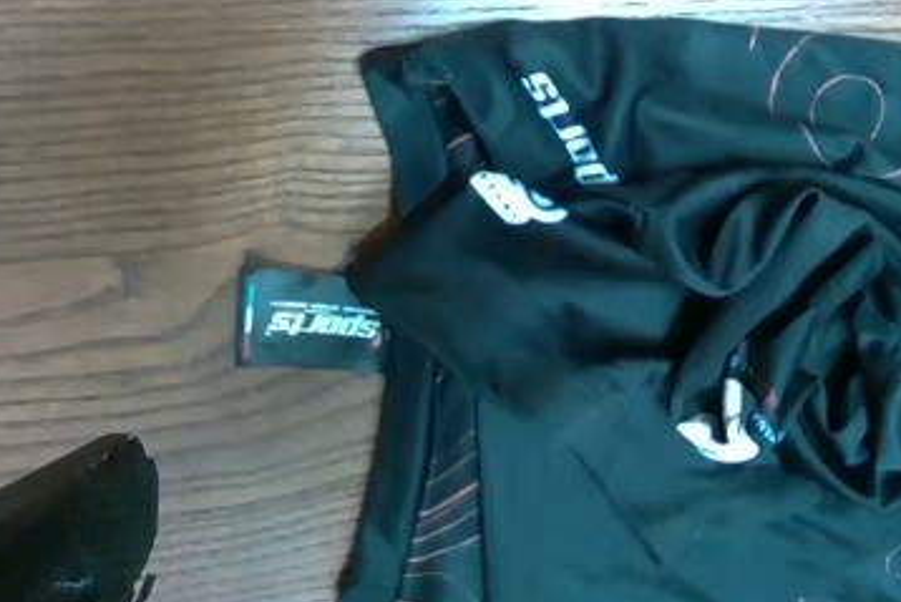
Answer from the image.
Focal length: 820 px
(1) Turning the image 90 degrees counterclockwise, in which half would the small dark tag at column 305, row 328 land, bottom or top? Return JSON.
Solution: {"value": "bottom"}
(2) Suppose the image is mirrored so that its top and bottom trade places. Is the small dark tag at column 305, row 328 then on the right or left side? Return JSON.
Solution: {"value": "left"}
